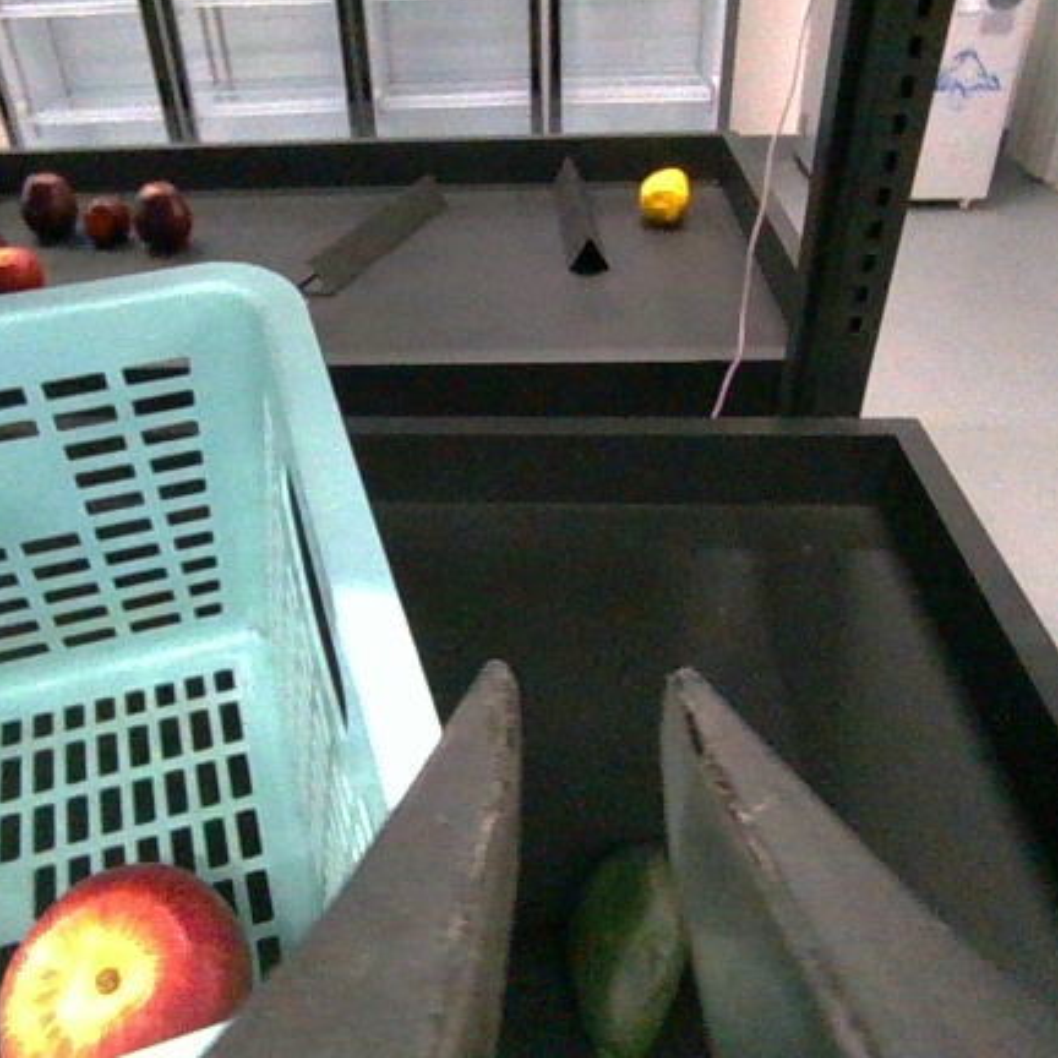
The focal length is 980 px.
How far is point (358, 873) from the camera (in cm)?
6.9
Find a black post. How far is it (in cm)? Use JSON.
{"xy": [900, 128], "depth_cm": 69.5}
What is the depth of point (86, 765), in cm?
43.5
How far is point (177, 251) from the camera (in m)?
1.32
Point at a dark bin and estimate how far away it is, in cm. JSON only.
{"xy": [949, 620], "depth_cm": 67.2}
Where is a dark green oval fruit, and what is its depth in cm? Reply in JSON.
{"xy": [630, 949], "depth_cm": 45.7}
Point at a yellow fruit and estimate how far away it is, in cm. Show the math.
Pixel: (667, 192)
Endpoints: (664, 167), (664, 228)
Apparent size = 228 - 167 = 61 px
True size ≈ 8.4 cm
Depth = focal length × true size / apparent size = 980 × 8.4 / 61 = 135.0 cm
